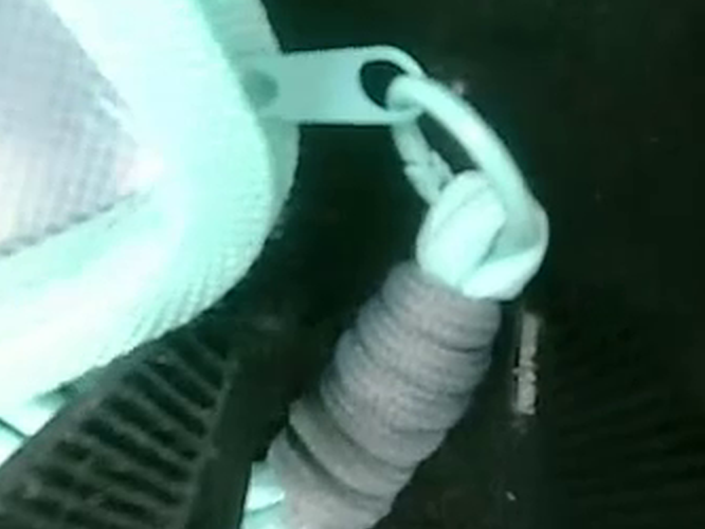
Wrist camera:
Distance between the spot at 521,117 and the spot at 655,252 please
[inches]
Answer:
about 1.0in
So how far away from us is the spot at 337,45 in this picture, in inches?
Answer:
about 4.5in
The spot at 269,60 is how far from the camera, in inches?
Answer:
about 4.1in
